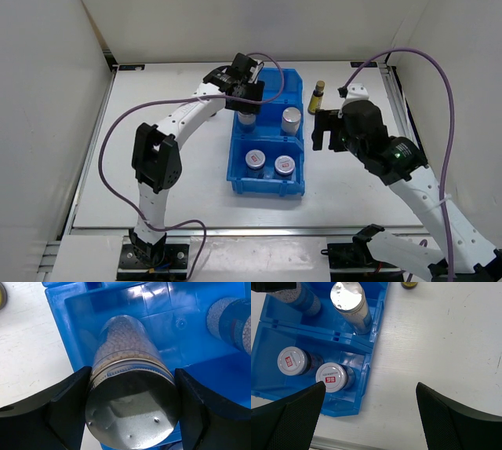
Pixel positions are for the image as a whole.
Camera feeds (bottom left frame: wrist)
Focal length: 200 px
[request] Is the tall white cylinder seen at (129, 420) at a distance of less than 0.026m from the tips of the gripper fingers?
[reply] no
